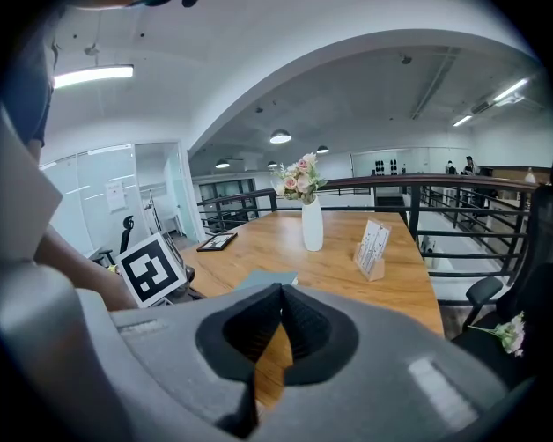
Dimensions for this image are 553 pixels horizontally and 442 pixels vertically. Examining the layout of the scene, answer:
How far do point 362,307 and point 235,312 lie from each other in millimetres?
73

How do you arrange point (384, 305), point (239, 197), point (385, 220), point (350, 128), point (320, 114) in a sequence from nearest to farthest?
point (384, 305), point (385, 220), point (239, 197), point (320, 114), point (350, 128)

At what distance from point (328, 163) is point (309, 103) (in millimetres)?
3361

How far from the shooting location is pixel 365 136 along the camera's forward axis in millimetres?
4142

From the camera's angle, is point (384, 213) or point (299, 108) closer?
point (384, 213)

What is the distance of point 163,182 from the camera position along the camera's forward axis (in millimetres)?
3277

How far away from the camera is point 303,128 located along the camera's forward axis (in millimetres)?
4193

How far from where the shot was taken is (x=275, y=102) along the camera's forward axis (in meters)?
2.698

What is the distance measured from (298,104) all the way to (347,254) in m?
4.093

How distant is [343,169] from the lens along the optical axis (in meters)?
5.501

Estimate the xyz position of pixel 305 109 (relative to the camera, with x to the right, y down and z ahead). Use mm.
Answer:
(837, -3209, 3107)

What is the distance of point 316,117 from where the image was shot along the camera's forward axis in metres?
3.526

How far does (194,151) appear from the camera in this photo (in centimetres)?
243.6

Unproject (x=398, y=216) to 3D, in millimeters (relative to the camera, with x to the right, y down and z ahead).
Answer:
(734, -26, 633)

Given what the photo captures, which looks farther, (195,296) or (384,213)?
(384,213)

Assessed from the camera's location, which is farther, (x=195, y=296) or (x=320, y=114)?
(x=320, y=114)

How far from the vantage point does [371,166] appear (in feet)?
16.255

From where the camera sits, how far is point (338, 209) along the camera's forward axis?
3.335ft

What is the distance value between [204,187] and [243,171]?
172.1cm

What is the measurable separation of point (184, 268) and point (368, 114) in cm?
572.5

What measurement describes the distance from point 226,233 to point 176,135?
9.457 feet

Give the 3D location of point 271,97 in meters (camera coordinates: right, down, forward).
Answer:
(-0.131, -2.977, 2.505)

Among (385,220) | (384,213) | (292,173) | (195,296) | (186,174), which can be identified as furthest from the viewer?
(186,174)
